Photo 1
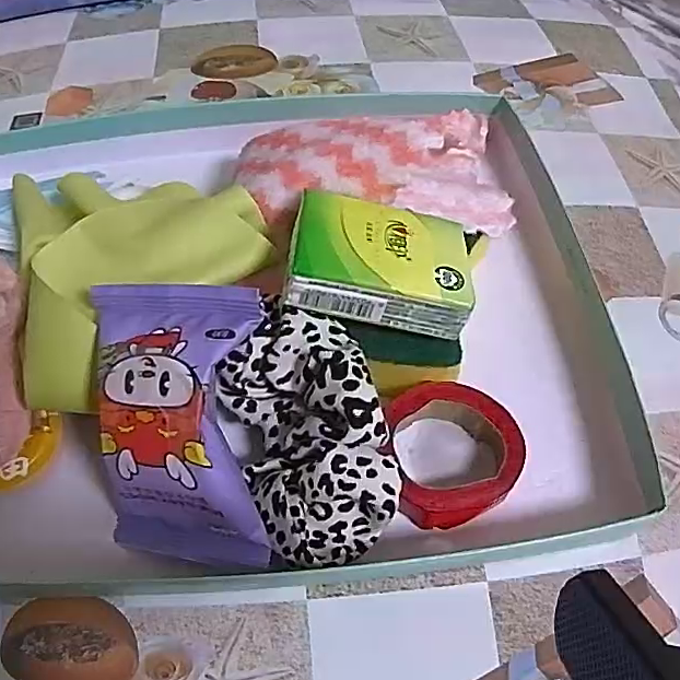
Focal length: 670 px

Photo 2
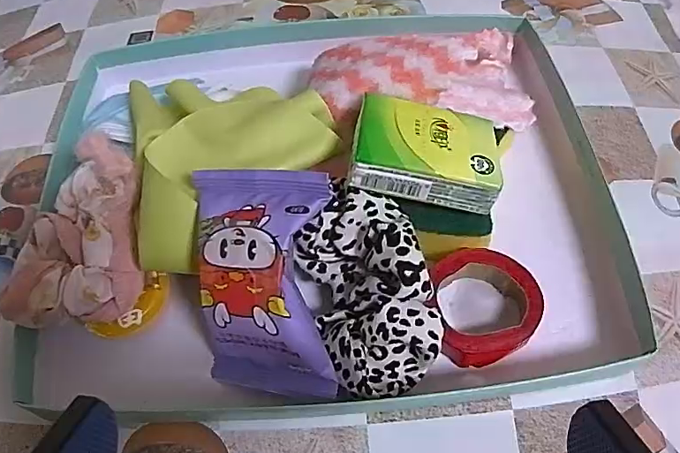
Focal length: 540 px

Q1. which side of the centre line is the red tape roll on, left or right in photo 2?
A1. right

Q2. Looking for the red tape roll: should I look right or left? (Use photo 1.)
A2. right

